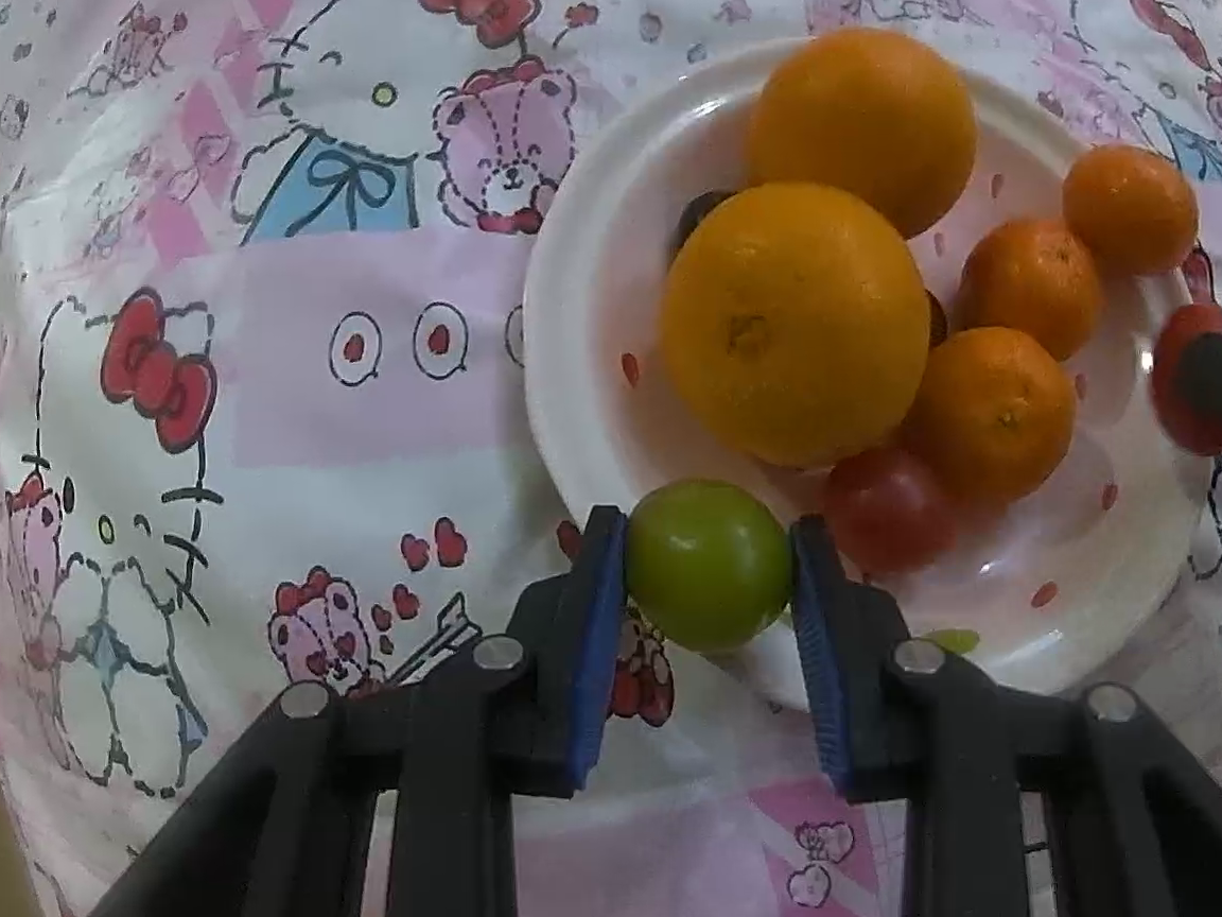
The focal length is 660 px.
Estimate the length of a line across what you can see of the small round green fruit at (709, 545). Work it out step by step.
Actual size ≈ 3.1 cm
Edge pixels: (709, 480), (709, 652)
Size in pixels = 652 - 480 = 172 px
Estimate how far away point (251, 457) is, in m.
0.13
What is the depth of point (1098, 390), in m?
0.18
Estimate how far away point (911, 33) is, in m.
0.22
